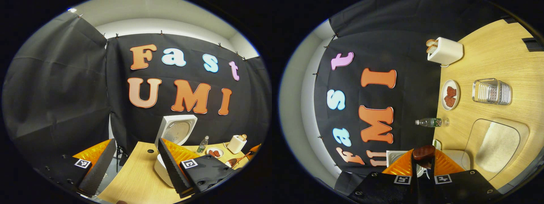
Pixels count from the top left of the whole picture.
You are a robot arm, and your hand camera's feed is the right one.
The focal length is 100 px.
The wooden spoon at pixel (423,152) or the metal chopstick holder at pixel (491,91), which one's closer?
The wooden spoon

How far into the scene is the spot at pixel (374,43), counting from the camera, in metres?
0.685 m

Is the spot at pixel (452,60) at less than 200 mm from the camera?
Nope

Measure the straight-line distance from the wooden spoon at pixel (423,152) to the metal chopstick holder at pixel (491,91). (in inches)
12.3 in

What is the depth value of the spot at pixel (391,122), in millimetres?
780 mm

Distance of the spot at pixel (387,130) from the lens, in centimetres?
78.3 cm

